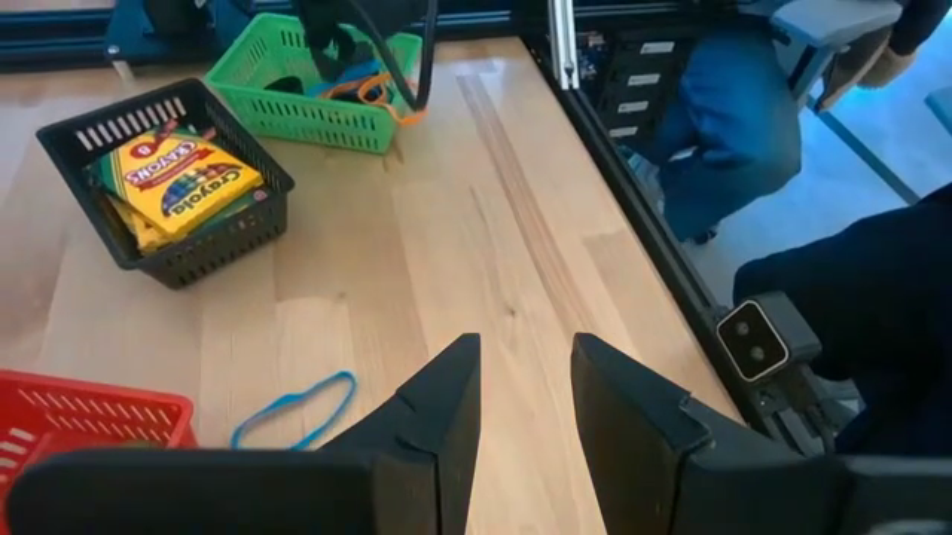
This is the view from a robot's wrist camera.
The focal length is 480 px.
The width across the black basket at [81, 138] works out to 116 mm.
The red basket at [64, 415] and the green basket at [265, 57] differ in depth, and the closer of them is the red basket.
